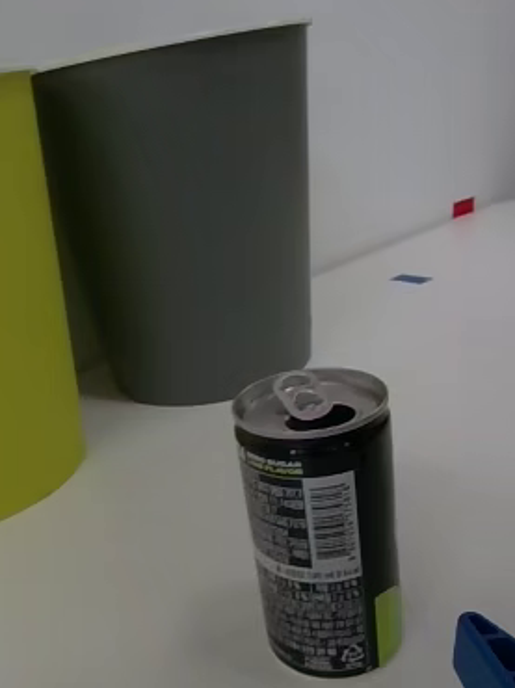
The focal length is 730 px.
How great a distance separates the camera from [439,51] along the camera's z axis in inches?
33.71

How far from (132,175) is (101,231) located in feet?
0.157

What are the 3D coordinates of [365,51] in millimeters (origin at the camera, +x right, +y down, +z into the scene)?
(106, -290, 782)

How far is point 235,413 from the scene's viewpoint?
24.3cm

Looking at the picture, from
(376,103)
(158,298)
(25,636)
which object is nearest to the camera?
(25,636)

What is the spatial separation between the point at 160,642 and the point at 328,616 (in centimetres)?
8.2

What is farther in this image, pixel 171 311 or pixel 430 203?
pixel 430 203

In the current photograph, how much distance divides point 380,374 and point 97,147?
242mm

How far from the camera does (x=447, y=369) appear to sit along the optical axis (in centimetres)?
51.6

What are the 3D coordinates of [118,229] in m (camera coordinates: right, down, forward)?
(-0.089, -0.072, 0.470)

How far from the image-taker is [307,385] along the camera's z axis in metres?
0.253

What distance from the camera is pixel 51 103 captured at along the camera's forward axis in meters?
0.446

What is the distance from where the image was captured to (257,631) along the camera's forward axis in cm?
28.7

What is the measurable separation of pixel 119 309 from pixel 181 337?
0.157 feet

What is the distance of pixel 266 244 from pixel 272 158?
53 mm

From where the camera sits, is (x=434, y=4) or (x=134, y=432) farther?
(x=434, y=4)

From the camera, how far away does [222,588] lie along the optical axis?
0.317 m

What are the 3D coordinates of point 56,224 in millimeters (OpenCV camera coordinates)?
(-145, -86, 529)

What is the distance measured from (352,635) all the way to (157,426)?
0.877 feet

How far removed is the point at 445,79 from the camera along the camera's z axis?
87.0cm

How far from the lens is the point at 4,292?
14.85 inches

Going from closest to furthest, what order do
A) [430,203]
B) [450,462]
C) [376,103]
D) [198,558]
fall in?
[198,558] → [450,462] → [376,103] → [430,203]

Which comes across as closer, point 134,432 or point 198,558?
point 198,558
